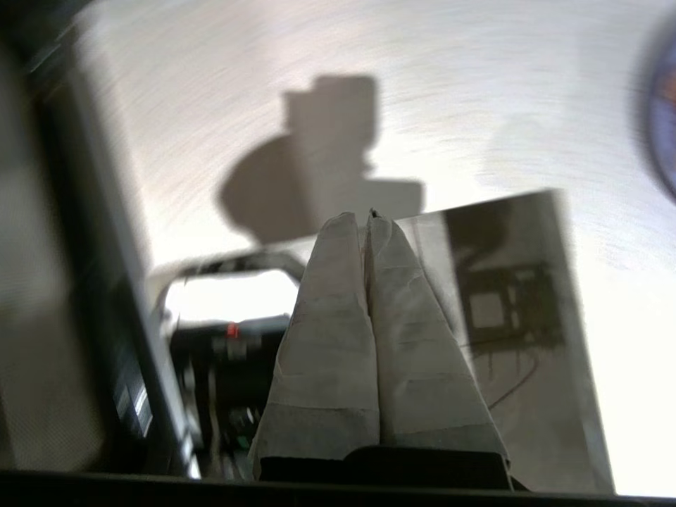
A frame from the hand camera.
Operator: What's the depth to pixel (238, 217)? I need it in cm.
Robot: 34.5 cm
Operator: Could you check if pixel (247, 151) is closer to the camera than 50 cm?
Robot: Yep
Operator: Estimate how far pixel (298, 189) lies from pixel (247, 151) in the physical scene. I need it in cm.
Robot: 4.9 cm
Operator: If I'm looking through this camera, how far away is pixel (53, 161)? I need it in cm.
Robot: 34.7 cm
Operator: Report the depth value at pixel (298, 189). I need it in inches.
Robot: 13.5 in
